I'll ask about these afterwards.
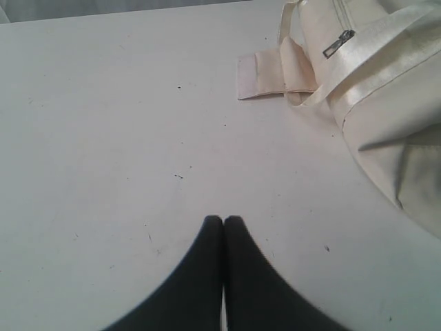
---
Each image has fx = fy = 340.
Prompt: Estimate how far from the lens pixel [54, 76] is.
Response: 49.9 cm

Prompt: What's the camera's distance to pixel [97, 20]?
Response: 65.0 cm

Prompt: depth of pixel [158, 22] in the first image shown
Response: 62.3 cm

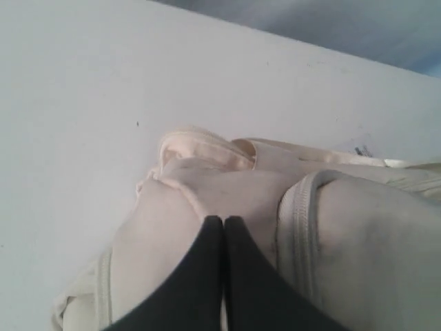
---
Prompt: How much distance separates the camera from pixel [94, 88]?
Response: 36.0 cm

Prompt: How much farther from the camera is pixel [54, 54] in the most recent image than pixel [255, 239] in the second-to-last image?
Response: 9.3 cm

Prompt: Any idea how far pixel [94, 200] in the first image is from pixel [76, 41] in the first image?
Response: 38.1 cm

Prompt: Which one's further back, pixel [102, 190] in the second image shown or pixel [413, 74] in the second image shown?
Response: Pixel [413, 74] in the second image shown

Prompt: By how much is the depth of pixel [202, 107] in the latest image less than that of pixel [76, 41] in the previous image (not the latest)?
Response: 17.6 cm

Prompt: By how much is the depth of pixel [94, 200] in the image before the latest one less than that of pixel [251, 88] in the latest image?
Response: 14.5 cm

